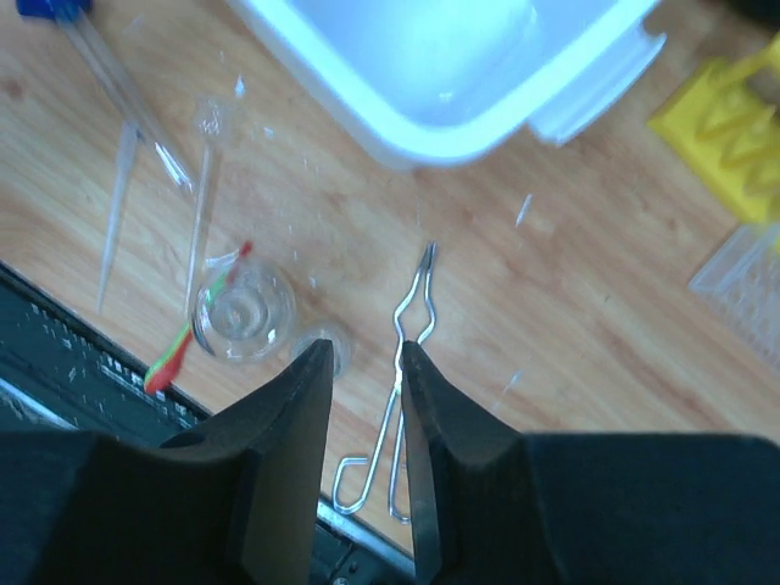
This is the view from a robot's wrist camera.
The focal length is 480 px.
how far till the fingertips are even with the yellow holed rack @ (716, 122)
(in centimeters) Roughly 28.2 centimeters.
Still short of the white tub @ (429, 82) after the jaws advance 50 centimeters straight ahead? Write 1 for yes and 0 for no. 0
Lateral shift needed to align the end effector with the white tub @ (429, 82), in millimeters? 42 millimeters to the right or so.
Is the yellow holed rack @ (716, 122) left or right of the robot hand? Right.
